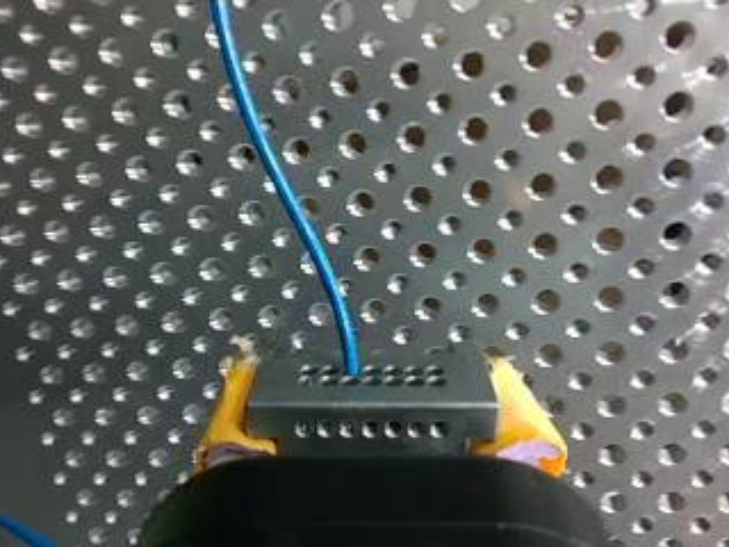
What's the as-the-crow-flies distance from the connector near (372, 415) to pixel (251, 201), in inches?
roughly 5.9 inches
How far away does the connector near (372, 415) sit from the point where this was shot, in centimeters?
roughly 11.0 centimeters
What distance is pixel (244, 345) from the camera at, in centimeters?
roughly 26.3 centimeters
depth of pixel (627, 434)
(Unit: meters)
roughly 0.244 meters
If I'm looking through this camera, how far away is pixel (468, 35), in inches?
roughly 8.5 inches
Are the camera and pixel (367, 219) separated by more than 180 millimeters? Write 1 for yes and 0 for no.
1
